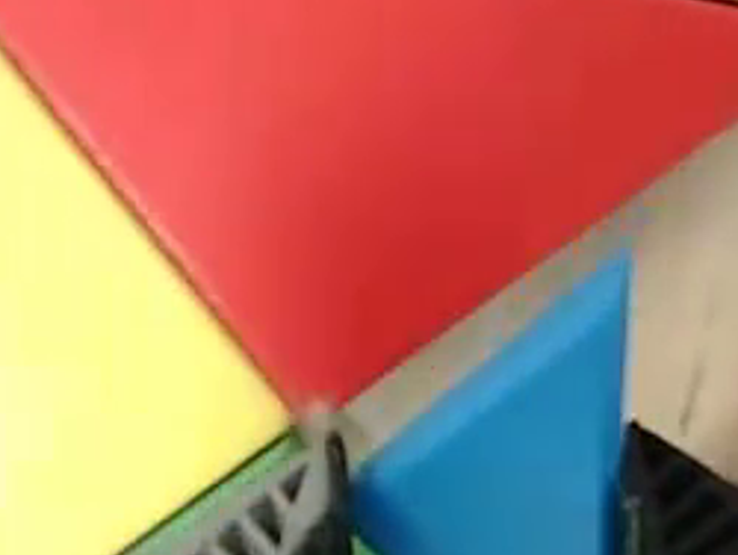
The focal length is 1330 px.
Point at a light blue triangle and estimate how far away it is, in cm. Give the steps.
Location: (488, 497)
Edge pixels: (355, 490), (612, 503)
Size in the image = √((612 - 355)² + (503 - 490)²) = 257 px
Real size ≈ 2.5 cm
Distance = focal length × real size / size in the image = 1330 × 2.5 / 257 = 12.9 cm
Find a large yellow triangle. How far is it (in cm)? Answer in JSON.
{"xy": [4, 391], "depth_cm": 13.1}
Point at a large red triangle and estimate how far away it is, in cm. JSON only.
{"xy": [358, 125], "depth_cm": 13.2}
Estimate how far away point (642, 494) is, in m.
0.119
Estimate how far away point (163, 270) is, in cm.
13.1
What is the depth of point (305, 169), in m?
0.132
